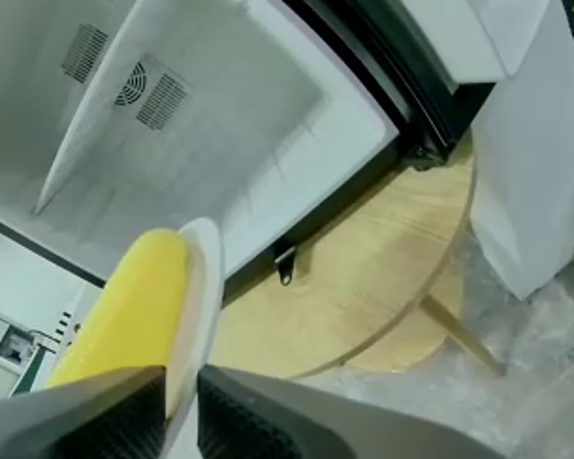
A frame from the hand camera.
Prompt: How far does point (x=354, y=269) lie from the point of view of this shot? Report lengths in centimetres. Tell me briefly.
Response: It's about 30.3 centimetres away.

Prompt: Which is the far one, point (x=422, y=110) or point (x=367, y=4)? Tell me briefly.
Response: Point (x=422, y=110), it's more distant.

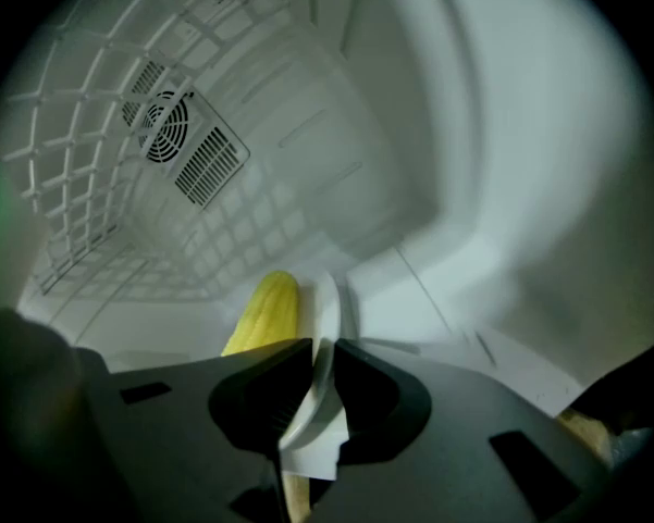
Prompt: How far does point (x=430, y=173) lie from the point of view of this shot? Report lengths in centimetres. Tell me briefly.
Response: It's about 11.1 centimetres away.

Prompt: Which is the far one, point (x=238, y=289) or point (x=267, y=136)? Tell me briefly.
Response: Point (x=238, y=289), it's more distant.

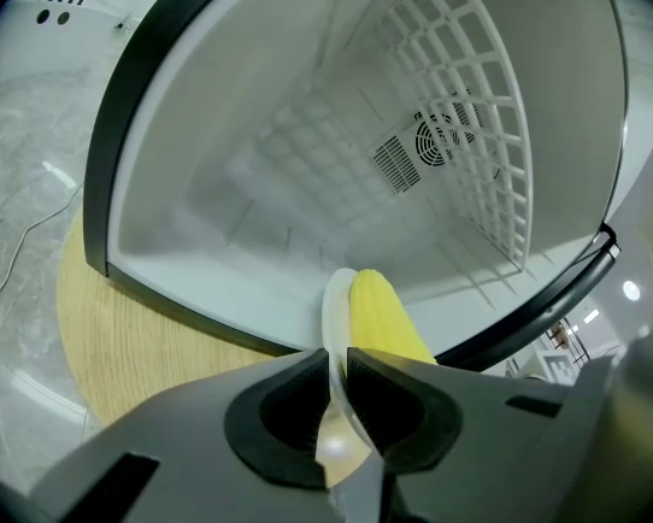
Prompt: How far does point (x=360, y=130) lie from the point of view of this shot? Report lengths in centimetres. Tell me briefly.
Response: It's about 21.7 centimetres away.

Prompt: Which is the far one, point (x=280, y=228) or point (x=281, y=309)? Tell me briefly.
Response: Point (x=280, y=228), it's more distant.

